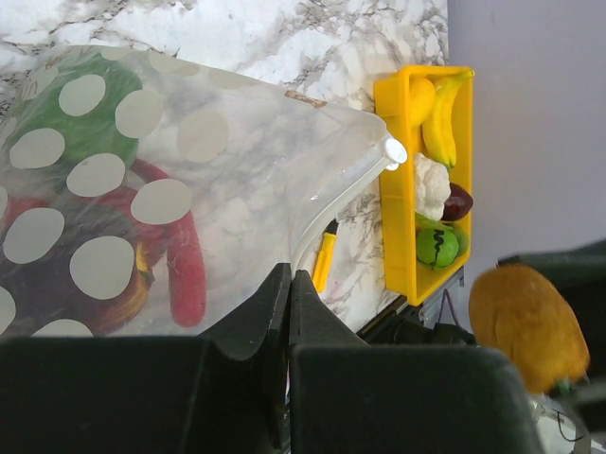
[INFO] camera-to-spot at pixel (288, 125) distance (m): 0.209
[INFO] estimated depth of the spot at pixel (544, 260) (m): 0.203
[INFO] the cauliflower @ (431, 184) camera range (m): 0.562
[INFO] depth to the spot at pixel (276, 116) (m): 0.212
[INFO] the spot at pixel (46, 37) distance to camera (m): 0.261
